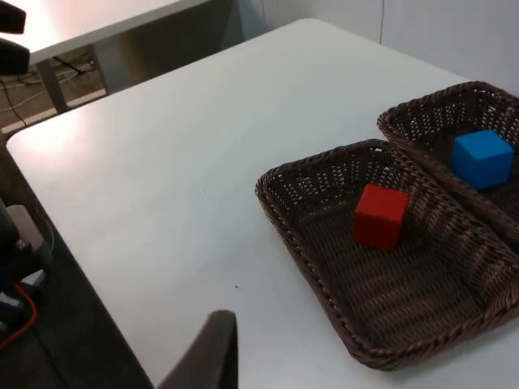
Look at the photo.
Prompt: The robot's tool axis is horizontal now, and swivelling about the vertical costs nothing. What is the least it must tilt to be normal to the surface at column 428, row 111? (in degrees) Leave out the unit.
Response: 15

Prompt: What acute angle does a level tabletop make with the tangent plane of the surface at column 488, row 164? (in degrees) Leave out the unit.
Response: 87

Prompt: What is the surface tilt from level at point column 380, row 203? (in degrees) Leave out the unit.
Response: 1

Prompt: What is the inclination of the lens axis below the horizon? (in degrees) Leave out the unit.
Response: 41

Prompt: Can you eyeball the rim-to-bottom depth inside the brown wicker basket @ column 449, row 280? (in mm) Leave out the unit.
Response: 52

